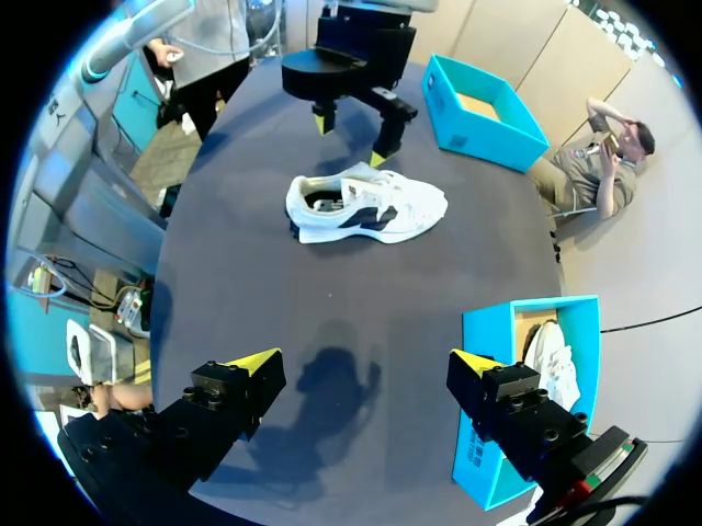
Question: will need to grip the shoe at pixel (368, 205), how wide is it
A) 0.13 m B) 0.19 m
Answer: A)

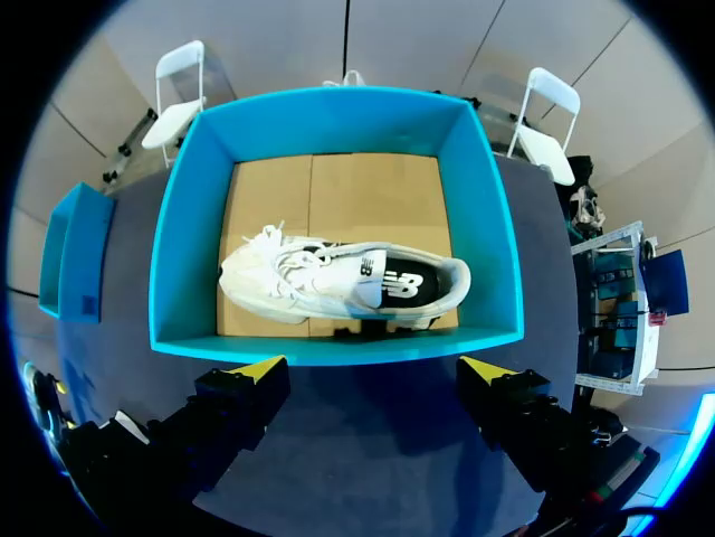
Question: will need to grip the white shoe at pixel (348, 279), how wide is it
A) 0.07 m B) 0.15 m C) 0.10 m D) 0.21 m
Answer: A)

